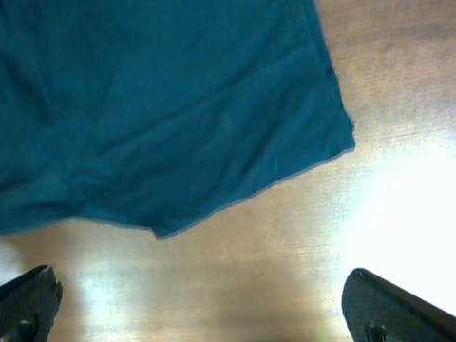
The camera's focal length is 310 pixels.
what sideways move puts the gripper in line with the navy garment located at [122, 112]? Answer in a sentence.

Centering the tool tip on the navy garment located at [122, 112] calls for a sideways translation of 7.9 cm left.

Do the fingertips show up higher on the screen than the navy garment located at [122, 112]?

No.

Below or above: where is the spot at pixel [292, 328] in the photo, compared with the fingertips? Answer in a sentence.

In the photo, the spot at pixel [292, 328] is below the fingertips.

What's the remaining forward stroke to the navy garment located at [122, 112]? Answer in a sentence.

To be level with the navy garment located at [122, 112], the gripper must still advance 22.8 cm.

